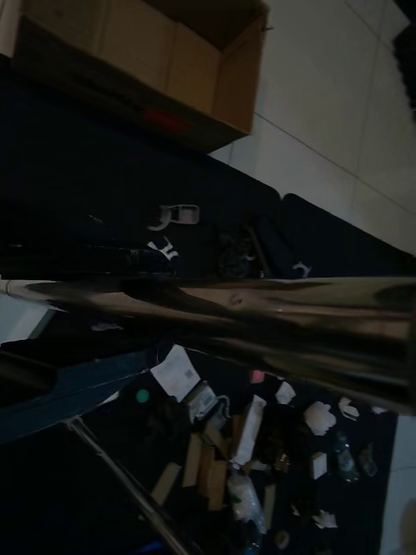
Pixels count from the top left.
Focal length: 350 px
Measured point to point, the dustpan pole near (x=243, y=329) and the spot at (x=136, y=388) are 78.9 cm apart.
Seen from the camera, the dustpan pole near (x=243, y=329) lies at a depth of 6.4 cm.
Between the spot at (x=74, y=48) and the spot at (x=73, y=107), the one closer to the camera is the spot at (x=74, y=48).
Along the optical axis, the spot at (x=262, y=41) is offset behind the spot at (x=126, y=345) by 66.1 cm.
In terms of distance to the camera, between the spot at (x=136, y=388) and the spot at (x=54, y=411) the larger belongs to the spot at (x=136, y=388).
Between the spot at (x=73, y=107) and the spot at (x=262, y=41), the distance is 41.8 cm.
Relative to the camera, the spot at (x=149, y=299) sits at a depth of 8.2 cm.
